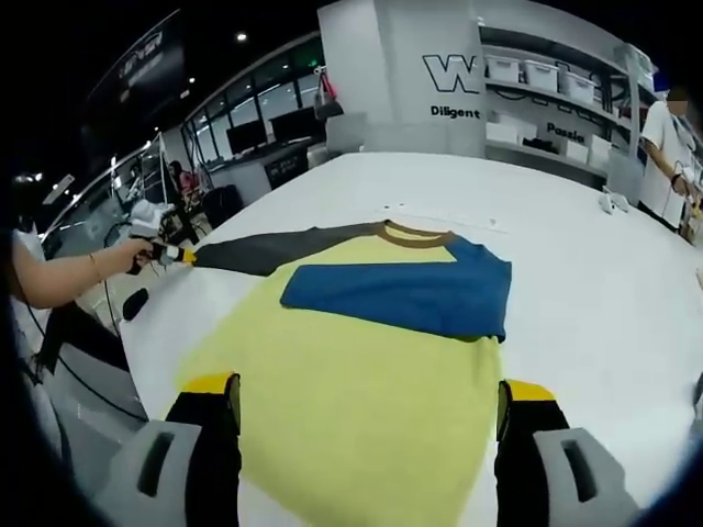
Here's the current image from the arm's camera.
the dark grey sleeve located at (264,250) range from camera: 16.9 inches
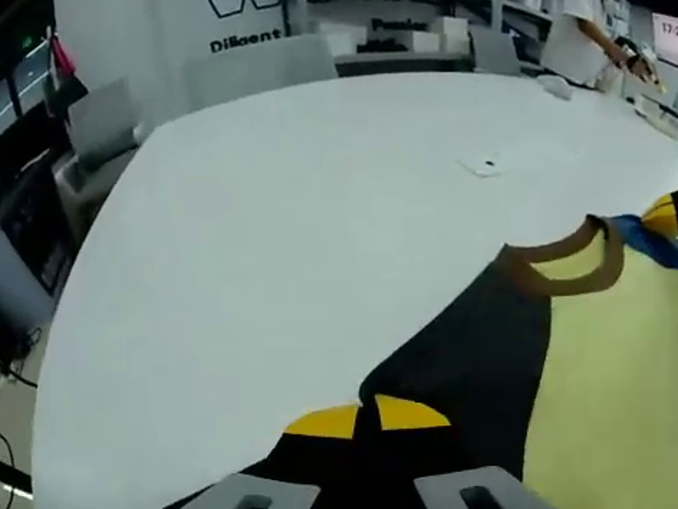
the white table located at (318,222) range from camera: 9.7 inches
